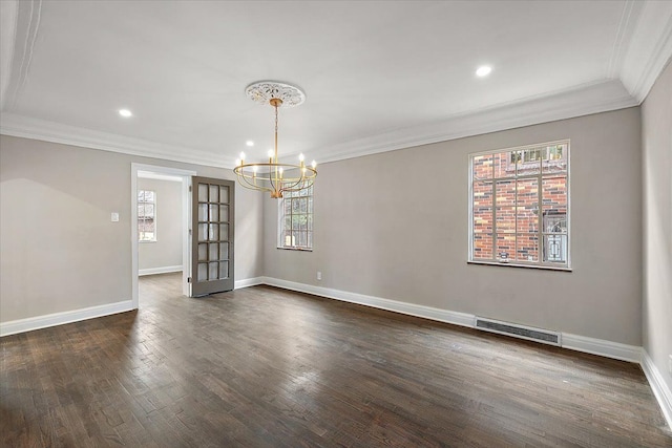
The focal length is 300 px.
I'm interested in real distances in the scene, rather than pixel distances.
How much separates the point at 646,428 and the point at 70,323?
604 cm

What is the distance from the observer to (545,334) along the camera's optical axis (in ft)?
11.1

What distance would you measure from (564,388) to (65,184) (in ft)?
20.1

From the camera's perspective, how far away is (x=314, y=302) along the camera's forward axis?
5145 millimetres

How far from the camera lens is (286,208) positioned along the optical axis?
647cm

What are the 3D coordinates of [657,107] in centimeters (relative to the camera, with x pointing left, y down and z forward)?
(-256, -93, 243)

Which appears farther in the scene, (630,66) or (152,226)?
(152,226)

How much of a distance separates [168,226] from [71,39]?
23.5 feet

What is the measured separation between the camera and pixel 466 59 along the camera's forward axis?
2.53 metres

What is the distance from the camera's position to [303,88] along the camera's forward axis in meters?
3.03

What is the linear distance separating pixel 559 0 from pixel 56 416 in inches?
170

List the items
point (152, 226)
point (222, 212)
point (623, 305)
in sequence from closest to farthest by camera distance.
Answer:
point (623, 305)
point (222, 212)
point (152, 226)

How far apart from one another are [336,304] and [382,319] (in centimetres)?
100

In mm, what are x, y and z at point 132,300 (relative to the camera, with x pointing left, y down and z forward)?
(3206, 1210, 4809)

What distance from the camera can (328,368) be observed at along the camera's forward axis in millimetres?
2830

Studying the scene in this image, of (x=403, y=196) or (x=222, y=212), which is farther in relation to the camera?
(x=222, y=212)

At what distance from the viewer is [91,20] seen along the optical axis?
2.03 metres

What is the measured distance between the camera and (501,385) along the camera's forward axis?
2.53m

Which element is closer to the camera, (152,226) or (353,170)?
(353,170)

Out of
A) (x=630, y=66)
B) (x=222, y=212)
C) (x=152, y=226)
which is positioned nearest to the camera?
(x=630, y=66)

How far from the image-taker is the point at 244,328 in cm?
389

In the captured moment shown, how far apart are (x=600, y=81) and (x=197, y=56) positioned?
144 inches

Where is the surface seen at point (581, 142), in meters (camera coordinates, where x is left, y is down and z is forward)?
(-2.57, -0.86, 3.20)
